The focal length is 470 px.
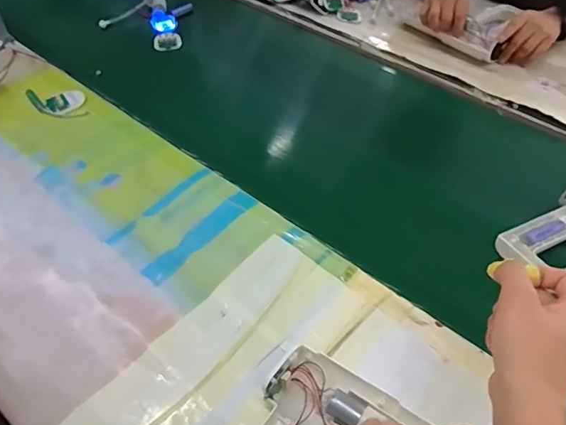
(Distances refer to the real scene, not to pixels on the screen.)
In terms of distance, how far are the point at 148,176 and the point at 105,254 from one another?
0.453 ft

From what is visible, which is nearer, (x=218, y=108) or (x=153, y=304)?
(x=153, y=304)

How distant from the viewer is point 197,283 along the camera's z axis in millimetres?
534

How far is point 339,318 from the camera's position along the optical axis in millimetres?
503

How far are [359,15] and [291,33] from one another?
2.493 feet

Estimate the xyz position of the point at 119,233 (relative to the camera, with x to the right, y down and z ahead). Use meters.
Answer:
(-0.206, 0.026, 0.590)

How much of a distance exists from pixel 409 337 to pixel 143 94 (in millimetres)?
1191

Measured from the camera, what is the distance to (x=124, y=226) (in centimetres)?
59.6

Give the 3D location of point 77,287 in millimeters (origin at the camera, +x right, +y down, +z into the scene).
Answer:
(-239, 88, 548)

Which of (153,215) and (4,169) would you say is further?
(4,169)

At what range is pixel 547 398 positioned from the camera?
0.899 ft

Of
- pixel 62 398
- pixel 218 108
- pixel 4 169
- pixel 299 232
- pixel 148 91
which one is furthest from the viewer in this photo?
pixel 218 108

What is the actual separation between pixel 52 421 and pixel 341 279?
322 millimetres

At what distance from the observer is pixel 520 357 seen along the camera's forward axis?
0.29 meters

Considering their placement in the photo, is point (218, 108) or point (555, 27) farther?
point (218, 108)

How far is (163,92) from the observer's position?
146.7 cm

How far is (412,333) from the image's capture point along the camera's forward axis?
494 mm

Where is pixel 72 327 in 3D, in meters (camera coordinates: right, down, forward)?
(-0.231, 0.126, 0.515)

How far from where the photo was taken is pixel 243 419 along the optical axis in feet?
1.45

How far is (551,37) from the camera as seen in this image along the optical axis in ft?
2.77

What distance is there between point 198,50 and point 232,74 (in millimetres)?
207

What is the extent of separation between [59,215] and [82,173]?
0.259 ft

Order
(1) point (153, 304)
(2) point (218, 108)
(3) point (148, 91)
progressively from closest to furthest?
(1) point (153, 304)
(3) point (148, 91)
(2) point (218, 108)
